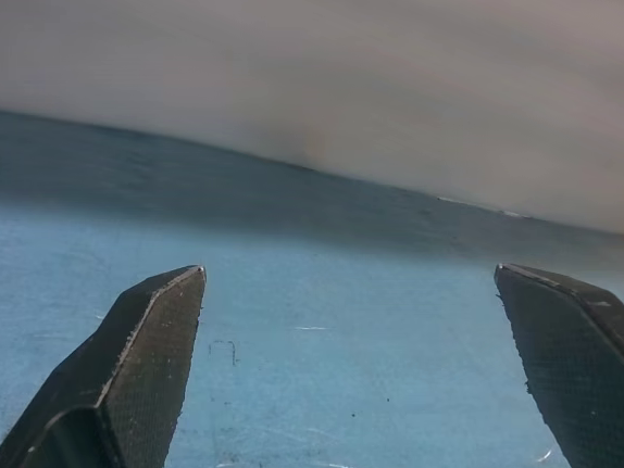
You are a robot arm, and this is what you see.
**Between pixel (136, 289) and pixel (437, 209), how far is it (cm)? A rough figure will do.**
47 cm

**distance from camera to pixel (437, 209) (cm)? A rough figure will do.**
51 cm

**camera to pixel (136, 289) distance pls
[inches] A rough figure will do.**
3 in

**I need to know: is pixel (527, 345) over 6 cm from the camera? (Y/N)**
Y

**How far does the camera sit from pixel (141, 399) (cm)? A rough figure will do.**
7 cm

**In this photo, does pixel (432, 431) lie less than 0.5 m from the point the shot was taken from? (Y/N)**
Y

